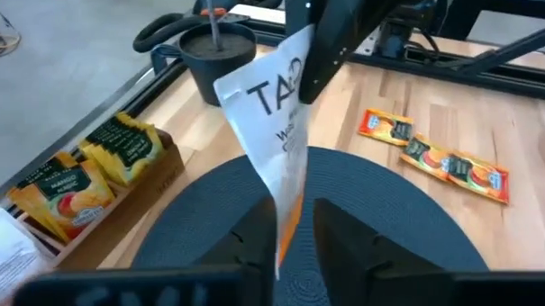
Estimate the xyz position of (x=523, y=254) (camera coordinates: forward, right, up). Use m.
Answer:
(0.322, 0.282, -0.114)

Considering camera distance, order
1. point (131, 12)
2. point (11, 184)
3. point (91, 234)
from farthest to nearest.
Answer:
point (131, 12) → point (11, 184) → point (91, 234)

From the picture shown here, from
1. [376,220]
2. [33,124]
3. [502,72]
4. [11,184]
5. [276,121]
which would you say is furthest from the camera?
[33,124]

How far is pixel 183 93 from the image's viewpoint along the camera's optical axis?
20.50 inches

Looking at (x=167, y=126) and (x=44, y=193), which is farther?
(x=167, y=126)

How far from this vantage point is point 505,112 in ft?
1.608

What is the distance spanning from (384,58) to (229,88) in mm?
551

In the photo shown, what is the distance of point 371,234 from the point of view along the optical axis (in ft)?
0.249

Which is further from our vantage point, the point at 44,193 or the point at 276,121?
the point at 44,193

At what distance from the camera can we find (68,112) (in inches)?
69.87

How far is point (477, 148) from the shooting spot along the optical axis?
43.3 cm

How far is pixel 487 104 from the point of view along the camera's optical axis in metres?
0.503

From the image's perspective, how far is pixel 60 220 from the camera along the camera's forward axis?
307 mm

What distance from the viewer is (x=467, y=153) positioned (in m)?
0.422

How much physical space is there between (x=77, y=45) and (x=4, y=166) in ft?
4.093

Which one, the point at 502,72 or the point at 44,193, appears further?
the point at 502,72

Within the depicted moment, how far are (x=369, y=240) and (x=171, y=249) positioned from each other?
0.296 metres

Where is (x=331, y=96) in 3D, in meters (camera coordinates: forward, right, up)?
(0.517, 0.103, 0.099)

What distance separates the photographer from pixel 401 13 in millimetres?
496

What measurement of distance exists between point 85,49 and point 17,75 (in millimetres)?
482

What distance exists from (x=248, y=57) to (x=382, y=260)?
41.3 centimetres

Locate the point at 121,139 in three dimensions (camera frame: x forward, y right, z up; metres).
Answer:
(0.330, -0.172, 0.016)

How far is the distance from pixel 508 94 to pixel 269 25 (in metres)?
0.492
